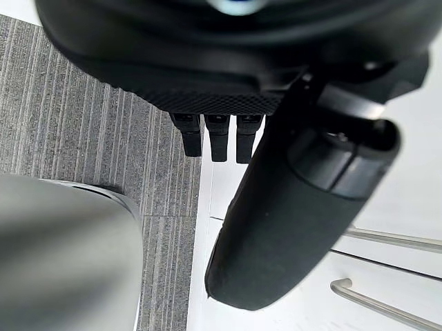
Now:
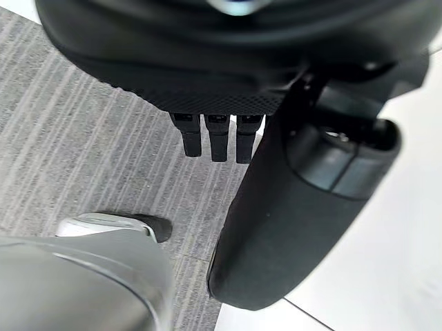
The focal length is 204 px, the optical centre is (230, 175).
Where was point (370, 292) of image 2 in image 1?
hidden
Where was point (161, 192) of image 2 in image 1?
[100, 159]
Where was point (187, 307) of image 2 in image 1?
[161, 260]
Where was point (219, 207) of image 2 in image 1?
[169, 163]
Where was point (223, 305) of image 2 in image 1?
[194, 248]
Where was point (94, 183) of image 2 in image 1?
[18, 165]
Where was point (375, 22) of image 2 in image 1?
on the gripper
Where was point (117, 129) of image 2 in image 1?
[24, 98]
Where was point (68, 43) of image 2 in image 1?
on the gripper
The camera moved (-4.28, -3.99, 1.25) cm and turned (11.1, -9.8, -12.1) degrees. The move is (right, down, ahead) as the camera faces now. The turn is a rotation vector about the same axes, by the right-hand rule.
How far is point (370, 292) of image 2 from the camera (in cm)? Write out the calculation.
Same point in image 1: hidden, so can't triangulate
Depth ≈ 26.3 cm
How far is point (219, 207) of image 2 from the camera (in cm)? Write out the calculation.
Same point in image 1: (169, 163)
Lens distortion: small
Corrected for the turn = (169, 163) rotated by (-11.1, 9.8, 12.1) degrees = (205, 194)
Disparity in x = 205 - 219 = -14 px
Pixels from centre = 205 - 230 = -25 px
Depth = (focal length * move right - pixels from centre * move ahead) / disparity = (204 * (-4.28) - (-25) * 1.25) / (-14) = (-873.12 - (-31.25)) / (-14) = -841.87 / (-14) = 60.1 cm
